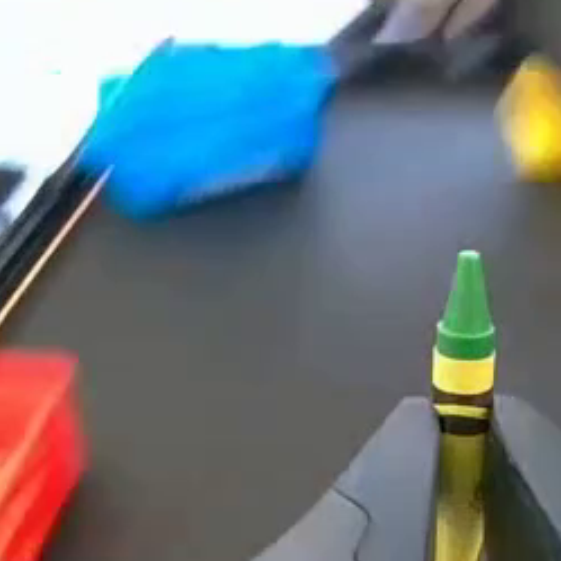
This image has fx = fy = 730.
> Give me the width of the blue plastic basket, please. Round it. Reply in plain English.
Roughly 4 in.
> Measure the blue plastic basket for me, longest side. Round it. Reply in plain English.
Best guess, 6 in.
> How far from the camera would you say the blue plastic basket is? Round it. Reply in plain English.
The depth is 18 in.
